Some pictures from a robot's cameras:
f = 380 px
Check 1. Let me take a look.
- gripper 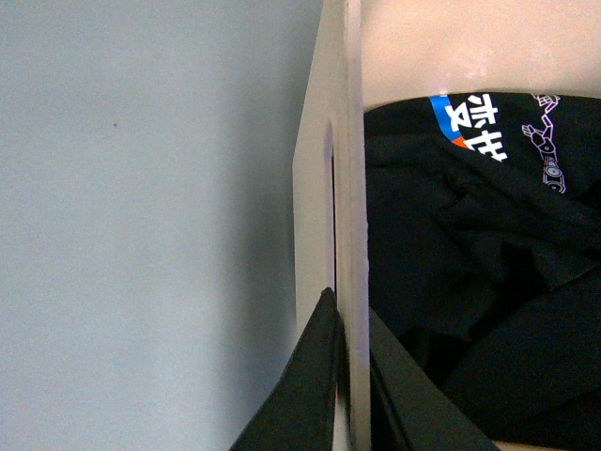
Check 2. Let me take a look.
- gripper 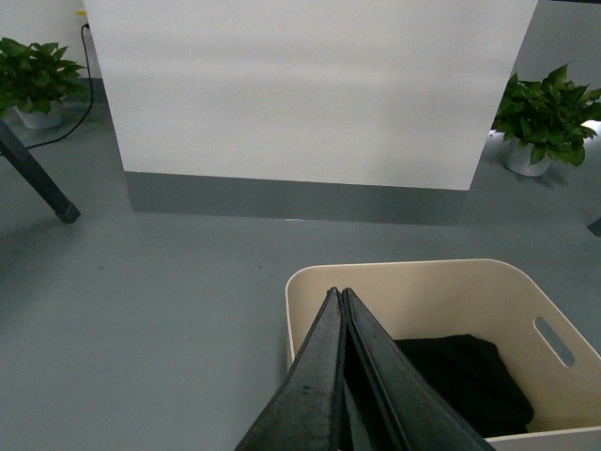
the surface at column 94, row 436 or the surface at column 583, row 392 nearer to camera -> the surface at column 583, row 392
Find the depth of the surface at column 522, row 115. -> ~1.229 meters
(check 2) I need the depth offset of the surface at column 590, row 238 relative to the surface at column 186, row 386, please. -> ~0.412 meters
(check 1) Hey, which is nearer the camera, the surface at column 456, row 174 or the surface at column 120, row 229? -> the surface at column 456, row 174
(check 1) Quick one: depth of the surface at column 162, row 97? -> ~0.352 meters
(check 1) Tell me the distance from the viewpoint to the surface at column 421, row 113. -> ~0.274 meters
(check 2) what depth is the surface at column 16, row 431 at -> ~0.550 meters
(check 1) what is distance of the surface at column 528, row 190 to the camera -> ~0.267 meters
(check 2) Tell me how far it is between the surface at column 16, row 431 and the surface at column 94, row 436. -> ~0.116 meters
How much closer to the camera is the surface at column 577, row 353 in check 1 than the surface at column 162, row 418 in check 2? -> 0.329 meters
